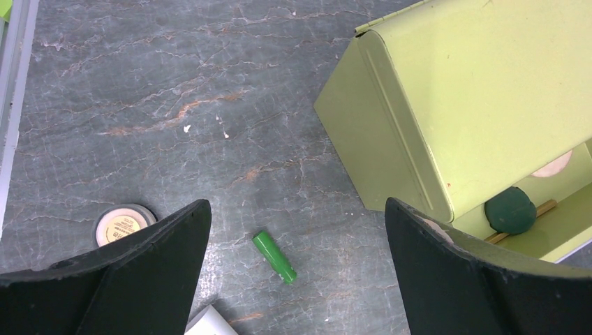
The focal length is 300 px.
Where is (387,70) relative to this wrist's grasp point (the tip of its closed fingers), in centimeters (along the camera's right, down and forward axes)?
(6.0, -8.4, 5.1)

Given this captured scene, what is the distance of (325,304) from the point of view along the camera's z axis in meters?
0.37

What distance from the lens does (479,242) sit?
0.302 ft

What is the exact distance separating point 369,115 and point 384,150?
3.3cm

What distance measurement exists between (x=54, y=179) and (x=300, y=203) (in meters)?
0.28

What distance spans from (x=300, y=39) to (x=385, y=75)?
0.740 feet

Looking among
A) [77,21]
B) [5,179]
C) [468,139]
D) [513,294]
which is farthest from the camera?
[77,21]

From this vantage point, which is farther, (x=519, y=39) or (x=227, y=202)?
(x=227, y=202)

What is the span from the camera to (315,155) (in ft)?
1.26

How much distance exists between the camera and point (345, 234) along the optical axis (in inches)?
14.95

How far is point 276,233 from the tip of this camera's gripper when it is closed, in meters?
0.23

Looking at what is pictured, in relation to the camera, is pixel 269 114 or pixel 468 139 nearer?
pixel 468 139

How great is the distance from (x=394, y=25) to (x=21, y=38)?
423 mm

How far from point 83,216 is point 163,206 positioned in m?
0.09

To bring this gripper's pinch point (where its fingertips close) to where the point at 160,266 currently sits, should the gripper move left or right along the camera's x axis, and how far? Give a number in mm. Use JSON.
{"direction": "left", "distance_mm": 42}

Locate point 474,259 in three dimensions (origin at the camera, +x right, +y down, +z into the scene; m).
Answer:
(0.044, 0.023, 0.076)

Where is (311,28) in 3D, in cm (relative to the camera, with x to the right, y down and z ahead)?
(1.4, -18.6, 40.0)

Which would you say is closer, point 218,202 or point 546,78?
point 546,78

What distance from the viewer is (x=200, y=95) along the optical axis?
372 mm

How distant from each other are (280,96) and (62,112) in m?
0.26

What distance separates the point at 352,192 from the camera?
1.267 ft

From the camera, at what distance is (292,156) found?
0.38m

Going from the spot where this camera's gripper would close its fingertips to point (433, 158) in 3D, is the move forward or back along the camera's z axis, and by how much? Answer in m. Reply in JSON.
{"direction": "forward", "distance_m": 0.053}

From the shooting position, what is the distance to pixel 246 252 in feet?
1.19

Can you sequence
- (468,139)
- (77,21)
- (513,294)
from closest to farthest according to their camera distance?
1. (513,294)
2. (468,139)
3. (77,21)

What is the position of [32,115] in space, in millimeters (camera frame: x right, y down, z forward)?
(-309, -61, 344)

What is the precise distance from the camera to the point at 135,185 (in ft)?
1.15
